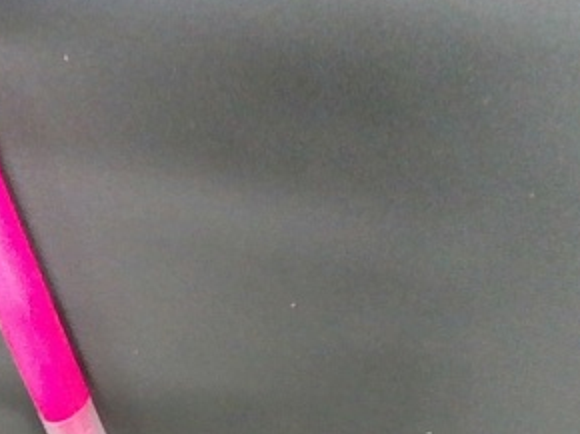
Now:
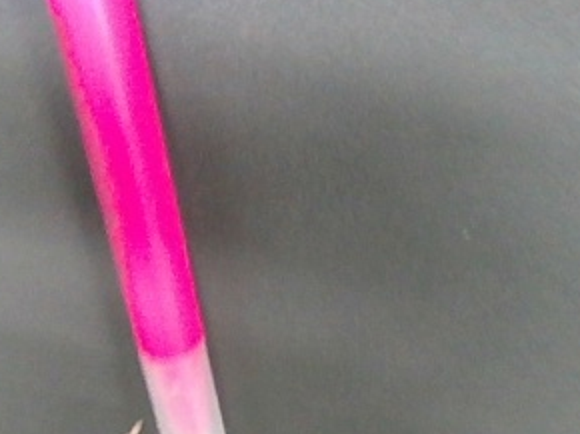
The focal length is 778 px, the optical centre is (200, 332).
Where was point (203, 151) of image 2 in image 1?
[71, 257]
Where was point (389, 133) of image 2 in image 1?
[219, 235]
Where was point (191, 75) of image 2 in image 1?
[52, 202]
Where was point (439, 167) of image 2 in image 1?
[264, 258]
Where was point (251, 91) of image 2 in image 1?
[102, 211]
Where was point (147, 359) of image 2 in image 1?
[45, 419]
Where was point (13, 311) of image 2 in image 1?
out of view
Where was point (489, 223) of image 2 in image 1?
[313, 298]
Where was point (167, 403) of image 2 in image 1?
out of view
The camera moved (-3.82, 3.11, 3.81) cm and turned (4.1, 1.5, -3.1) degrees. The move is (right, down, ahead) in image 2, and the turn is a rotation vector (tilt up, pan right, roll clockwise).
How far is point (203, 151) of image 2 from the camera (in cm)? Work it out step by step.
Same point in image 1: (71, 257)
Lens distortion: small
Corrected for the turn = (71, 257) rotated by (-4.1, -1.5, 3.1) degrees = (53, 305)
Shift in y = 305 − 151 = 154 px
Pixels from centre = 305 − 332 = -27 px
Depth = (focal length × move down − pixels from centre × move ahead) / shift = (778 × 3.11 − (-27) × 3.81) / 154 = (2419.58 − (-102.87)) / 154 = 2522.45 / 154 = 16.4 cm
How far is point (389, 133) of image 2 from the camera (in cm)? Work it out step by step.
Same point in image 1: (219, 235)
Lens distortion: small
Corrected for the turn = (219, 235) rotated by (-4.1, -1.5, 3.1) degrees = (202, 292)
Shift in x = 202 − 389 = -187 px
Pixels from centre = 202 − 200 = 2 px
Depth = (focal length × move right − pixels from centre × move ahead) / shift = (778 × (-3.82) − 2 × 3.81) / (-187) = (-2971.96 − 7.62) / (-187) = -2979.58 / (-187) = 15.9 cm
